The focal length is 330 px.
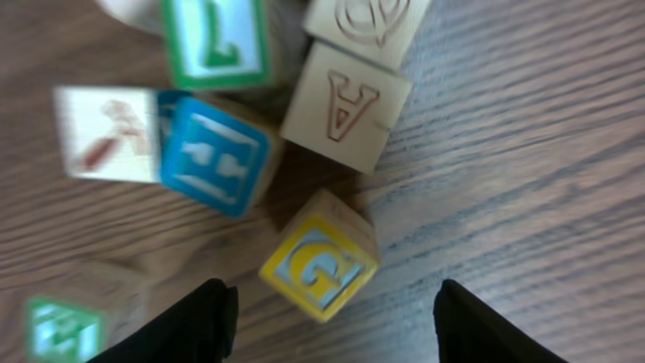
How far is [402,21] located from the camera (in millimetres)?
87

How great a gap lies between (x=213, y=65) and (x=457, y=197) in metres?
0.099

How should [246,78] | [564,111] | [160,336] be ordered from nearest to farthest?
[160,336], [246,78], [564,111]

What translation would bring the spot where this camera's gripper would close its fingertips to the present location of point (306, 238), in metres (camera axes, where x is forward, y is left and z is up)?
(0.010, 0.004, 0.016)

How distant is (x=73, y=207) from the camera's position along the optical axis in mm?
147

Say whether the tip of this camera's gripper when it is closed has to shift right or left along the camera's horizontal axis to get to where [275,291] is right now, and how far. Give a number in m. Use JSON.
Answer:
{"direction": "left", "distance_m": 0.021}

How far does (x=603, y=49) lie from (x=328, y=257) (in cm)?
11.6

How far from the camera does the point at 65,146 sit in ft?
0.461

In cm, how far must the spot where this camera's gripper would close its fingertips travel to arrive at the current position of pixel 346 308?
5.6

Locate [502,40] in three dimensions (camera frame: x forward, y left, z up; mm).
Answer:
(112, -62, 49)

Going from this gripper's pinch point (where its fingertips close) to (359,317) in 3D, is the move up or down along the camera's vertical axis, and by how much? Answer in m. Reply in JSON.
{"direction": "down", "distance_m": 0.026}

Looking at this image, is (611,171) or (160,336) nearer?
(160,336)

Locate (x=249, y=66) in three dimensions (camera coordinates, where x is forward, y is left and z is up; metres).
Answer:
(0.094, 0.021, 0.033)

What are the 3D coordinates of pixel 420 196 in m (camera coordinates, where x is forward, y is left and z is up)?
(0.129, -0.038, -0.005)

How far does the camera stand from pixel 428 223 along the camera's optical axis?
13.1cm

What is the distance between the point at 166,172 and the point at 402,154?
0.274 feet

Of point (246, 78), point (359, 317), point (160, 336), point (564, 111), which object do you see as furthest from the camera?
point (359, 317)

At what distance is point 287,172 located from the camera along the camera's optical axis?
0.435 feet

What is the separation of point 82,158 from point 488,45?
0.143 metres

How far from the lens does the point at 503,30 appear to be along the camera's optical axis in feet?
0.366

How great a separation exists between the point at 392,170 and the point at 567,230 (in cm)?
7.2

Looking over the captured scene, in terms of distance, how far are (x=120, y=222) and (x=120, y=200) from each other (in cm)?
1.1

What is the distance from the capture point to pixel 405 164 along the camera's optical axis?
127 mm

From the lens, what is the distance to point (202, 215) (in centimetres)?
14.1

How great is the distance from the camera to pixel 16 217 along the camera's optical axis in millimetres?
152
